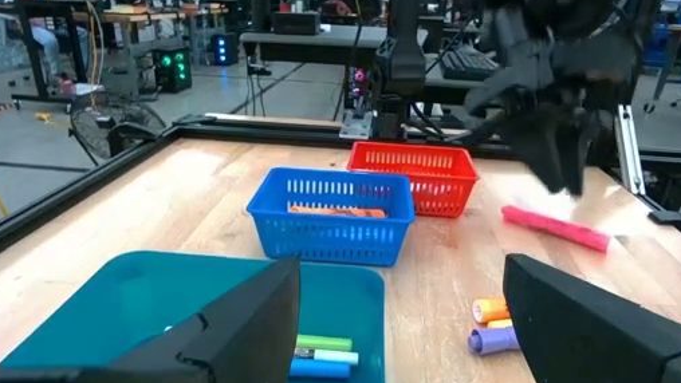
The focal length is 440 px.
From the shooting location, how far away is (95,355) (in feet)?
0.883

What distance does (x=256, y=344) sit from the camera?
0.076 metres

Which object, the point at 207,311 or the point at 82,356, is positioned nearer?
the point at 207,311

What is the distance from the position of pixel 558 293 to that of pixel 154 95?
3991 millimetres

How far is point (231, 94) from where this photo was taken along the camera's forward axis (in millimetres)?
3810

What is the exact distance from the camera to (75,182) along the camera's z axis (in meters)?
0.527

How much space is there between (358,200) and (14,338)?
1.065ft

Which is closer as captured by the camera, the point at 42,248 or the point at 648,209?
the point at 42,248

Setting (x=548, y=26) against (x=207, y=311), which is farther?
(x=548, y=26)

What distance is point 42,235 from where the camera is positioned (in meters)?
0.447

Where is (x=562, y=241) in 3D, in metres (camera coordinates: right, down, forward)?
(0.247, 0.056, 0.470)

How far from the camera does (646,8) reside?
603 mm

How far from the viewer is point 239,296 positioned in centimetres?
8.3

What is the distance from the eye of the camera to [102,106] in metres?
2.659

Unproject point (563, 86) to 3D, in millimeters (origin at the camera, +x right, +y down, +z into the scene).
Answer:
(207, -97, 391)

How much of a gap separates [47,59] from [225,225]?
4011 mm

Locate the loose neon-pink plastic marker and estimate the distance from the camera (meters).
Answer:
(554, 228), 0.481 meters

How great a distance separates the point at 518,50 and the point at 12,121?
394.5cm
